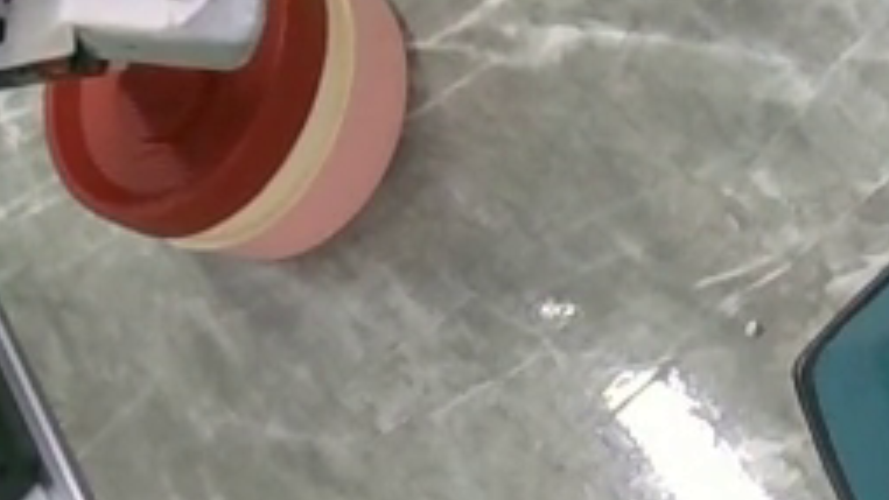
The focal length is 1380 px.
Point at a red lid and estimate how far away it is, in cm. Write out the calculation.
Position in the image: (166, 152)
Edges: (78, 196), (327, 21)
Size in the image = √((327 − 78)² + (196 − 21)²) = 304 px
Real size ≈ 10.1 cm
Depth = focal length × real size ÷ size in the image = 1380 × 10.1 ÷ 304 = 45.8 cm
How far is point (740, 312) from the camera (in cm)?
40.9
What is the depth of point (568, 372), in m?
0.44
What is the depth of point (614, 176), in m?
0.44
